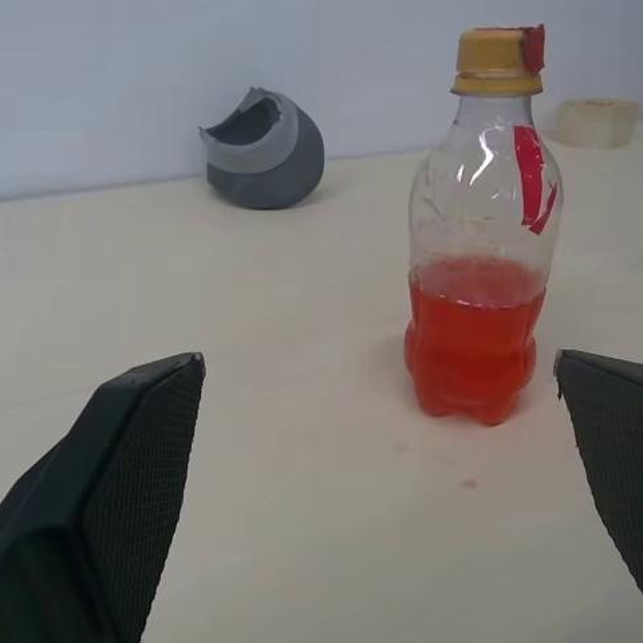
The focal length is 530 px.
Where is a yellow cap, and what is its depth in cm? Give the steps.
Location: (501, 60)
Opposite edges: (458, 60), (543, 60)
Apparent span = 543 - 458 = 85 px
Physical span ≈ 2.9 cm
Depth = focal length · physical span / apparent span = 530 · 2.9 / 85 = 18.1 cm
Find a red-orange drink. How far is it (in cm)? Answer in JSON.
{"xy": [477, 307], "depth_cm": 22.5}
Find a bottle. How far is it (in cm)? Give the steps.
Location: (486, 193)
Opposite edges: (449, 412), (515, 28)
Apparent span = √((515 - 449)² + (412 - 28)²) = 390 px
Physical span ≈ 16.4 cm
Depth = focal length · physical span / apparent span = 530 · 16.4 / 390 = 22.3 cm
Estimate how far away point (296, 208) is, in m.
0.527
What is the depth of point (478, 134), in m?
0.198
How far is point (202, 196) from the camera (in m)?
0.564
